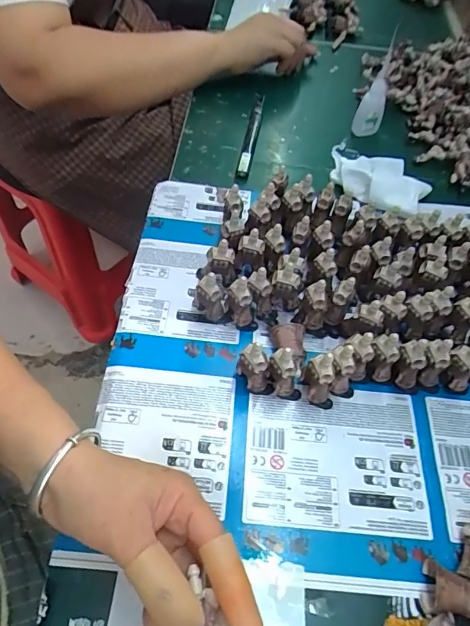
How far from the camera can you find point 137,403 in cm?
34.6

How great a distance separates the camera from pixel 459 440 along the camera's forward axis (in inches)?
13.64

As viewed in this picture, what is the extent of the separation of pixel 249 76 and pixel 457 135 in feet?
0.950

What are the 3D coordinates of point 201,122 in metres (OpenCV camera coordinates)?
(-0.043, -0.244, 0.556)

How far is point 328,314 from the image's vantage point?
15.05 inches

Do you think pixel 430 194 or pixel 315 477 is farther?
pixel 430 194

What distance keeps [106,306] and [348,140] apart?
0.767 m

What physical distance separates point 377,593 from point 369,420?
11.8 centimetres

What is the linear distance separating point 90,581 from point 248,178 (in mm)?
405

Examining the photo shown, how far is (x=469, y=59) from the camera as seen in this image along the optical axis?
558 millimetres

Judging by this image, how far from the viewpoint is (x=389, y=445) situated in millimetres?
342

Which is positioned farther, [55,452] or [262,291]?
[262,291]

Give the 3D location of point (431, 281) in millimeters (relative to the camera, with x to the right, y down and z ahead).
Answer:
(175, -28, 388)

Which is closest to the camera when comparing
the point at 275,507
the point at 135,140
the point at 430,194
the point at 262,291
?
the point at 275,507

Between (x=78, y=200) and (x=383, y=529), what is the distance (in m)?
0.695

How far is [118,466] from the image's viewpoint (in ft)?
0.855

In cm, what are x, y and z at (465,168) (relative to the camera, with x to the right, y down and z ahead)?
(26.2, -16.4, 49.6)

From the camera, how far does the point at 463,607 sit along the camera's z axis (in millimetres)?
272

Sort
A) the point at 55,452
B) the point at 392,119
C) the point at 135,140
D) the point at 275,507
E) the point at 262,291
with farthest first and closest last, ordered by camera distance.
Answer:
the point at 135,140
the point at 392,119
the point at 262,291
the point at 275,507
the point at 55,452

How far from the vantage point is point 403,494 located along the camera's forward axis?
32.2 cm

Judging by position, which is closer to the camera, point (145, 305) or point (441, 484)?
point (441, 484)

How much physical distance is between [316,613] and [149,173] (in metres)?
0.687

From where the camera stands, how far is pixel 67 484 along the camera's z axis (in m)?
0.247
